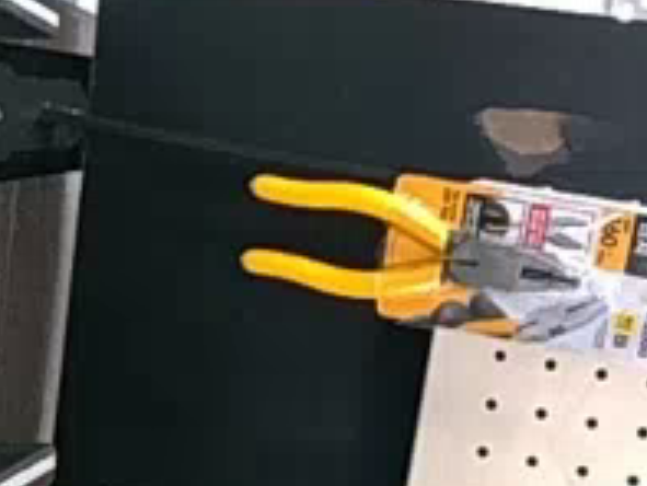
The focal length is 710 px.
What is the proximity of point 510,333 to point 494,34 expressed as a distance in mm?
211

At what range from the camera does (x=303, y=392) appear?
484 mm

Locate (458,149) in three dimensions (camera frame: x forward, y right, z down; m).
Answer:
(0.455, 0.088, -0.061)

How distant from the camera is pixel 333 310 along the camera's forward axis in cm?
47.8

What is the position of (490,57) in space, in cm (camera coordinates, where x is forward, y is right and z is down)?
(45.0, 10.8, -12.0)

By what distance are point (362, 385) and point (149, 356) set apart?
0.153 metres

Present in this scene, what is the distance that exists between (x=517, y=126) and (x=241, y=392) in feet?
0.844

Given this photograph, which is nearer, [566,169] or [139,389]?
[566,169]

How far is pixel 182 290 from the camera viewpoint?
503 millimetres

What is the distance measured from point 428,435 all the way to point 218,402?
15.6cm

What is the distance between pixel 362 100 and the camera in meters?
0.468

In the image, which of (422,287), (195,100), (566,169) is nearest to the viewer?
(422,287)

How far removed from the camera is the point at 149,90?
501mm

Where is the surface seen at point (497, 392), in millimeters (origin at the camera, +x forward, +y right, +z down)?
(410, 102, 88)

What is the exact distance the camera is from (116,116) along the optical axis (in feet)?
1.662

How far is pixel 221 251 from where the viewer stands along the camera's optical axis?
19.50 inches

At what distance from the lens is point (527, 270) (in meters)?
0.328

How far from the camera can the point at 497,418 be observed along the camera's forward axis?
0.411 m

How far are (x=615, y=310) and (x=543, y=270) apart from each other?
0.126 ft

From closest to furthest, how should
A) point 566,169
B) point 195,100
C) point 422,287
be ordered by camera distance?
point 422,287 < point 566,169 < point 195,100

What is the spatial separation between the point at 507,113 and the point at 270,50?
163mm

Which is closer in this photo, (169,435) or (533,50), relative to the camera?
(533,50)
